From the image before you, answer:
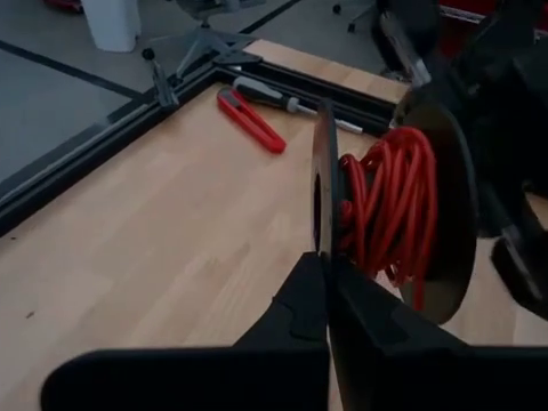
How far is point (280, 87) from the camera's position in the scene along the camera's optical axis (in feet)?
1.85

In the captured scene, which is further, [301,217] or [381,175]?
[301,217]

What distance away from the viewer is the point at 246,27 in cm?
262.8

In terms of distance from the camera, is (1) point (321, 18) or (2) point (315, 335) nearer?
(2) point (315, 335)

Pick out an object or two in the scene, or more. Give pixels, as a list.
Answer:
- dark spool disc (323, 187)

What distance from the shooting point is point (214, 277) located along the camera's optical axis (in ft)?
1.14

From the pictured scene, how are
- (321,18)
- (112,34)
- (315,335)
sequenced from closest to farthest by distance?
1. (315,335)
2. (112,34)
3. (321,18)

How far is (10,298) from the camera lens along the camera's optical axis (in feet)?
1.06

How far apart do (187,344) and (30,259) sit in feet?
0.57

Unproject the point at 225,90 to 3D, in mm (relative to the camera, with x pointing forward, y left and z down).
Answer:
(552, 71, -169)

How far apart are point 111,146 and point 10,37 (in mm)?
2517

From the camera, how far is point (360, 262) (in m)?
0.11

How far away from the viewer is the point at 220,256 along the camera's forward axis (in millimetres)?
366

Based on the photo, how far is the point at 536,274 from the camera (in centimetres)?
16.4

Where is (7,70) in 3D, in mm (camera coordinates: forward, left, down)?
(2065, 1431, -728)

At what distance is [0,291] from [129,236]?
0.11m

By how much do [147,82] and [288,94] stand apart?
177.1 cm

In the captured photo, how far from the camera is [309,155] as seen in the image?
1.573ft
